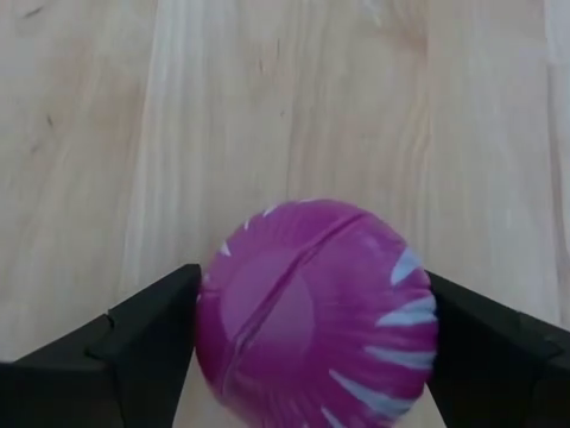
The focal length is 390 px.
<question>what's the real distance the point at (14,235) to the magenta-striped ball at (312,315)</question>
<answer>That's roughly 8.6 centimeters.</answer>
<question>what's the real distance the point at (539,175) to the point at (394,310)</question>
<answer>That's roughly 9.4 centimeters.</answer>
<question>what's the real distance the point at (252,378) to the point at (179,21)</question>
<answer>That's roughly 10.8 centimeters.</answer>
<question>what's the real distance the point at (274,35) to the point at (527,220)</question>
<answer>That's roughly 10.4 centimeters.</answer>
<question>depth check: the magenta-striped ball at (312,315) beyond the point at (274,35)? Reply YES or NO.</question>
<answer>NO</answer>
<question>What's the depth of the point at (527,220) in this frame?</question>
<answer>Looks like 13.2 centimeters.</answer>
